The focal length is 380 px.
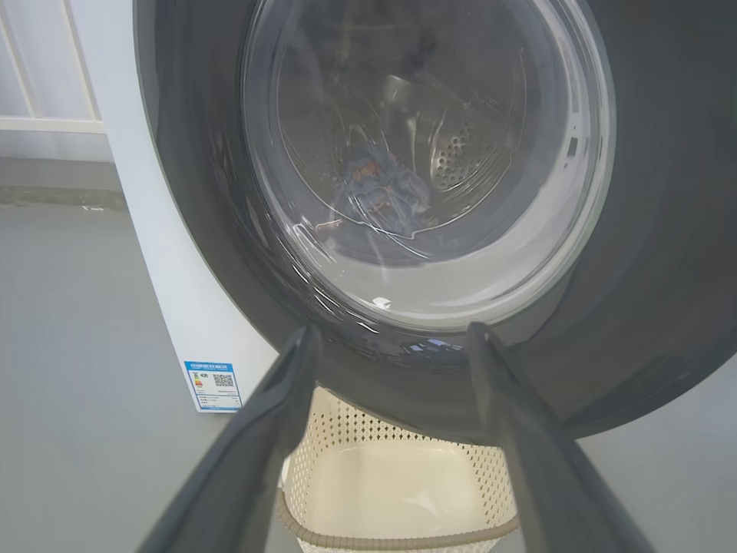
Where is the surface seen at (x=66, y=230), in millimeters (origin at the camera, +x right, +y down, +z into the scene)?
(-775, -118, 1015)

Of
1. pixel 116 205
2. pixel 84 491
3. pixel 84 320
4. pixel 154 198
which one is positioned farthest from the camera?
pixel 116 205

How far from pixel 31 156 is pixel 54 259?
40.5cm

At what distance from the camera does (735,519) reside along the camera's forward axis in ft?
1.546

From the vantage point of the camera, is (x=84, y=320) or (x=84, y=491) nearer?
(x=84, y=491)

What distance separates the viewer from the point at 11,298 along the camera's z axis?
0.825m

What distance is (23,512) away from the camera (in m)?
0.498

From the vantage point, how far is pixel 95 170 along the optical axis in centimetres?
107.8

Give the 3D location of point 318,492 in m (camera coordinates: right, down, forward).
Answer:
(-0.067, 0.300, 0.532)

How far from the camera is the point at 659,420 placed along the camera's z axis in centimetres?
60.9

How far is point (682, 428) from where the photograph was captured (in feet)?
1.964

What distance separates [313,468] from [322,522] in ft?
0.228

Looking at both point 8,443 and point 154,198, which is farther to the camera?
point 8,443

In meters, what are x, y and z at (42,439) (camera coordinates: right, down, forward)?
(-0.482, 0.242, 0.586)

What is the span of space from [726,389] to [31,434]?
3.982 feet

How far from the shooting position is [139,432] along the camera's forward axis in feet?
1.974

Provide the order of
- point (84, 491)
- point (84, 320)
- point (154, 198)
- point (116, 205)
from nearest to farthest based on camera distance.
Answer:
point (154, 198)
point (84, 491)
point (84, 320)
point (116, 205)

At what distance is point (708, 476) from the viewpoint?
52.5cm

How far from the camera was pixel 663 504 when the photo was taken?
0.495 metres

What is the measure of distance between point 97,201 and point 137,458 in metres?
0.783

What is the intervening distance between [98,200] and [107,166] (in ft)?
0.357

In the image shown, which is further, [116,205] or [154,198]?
[116,205]

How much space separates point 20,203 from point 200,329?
955 millimetres
